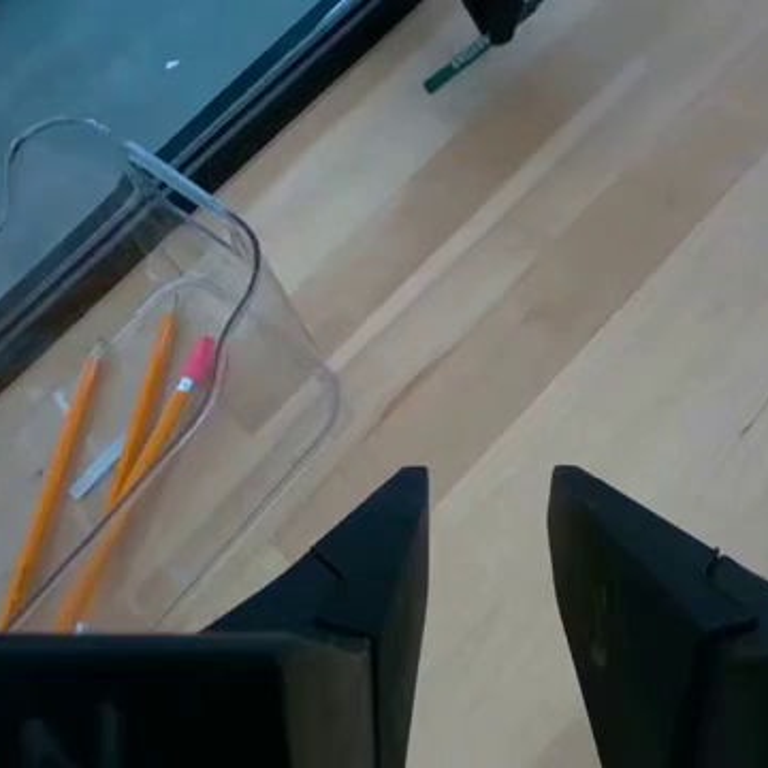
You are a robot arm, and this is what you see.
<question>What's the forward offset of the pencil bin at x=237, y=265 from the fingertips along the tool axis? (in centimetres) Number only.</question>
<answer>29.2</answer>
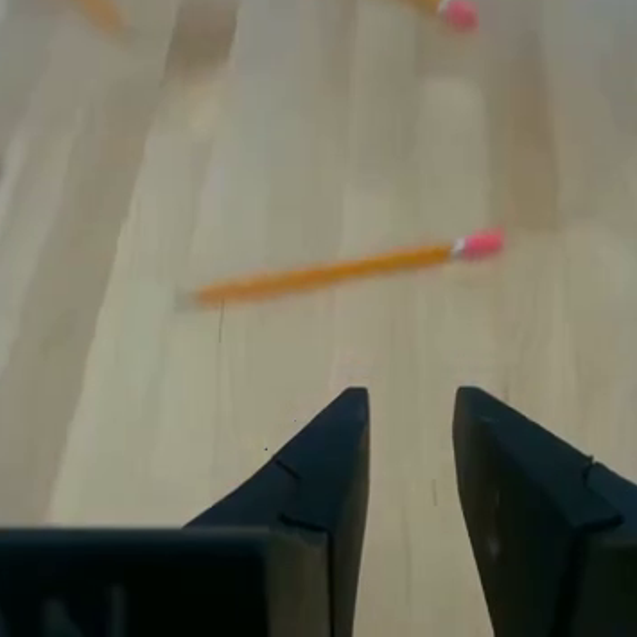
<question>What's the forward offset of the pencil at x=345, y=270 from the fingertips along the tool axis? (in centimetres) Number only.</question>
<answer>25.1</answer>
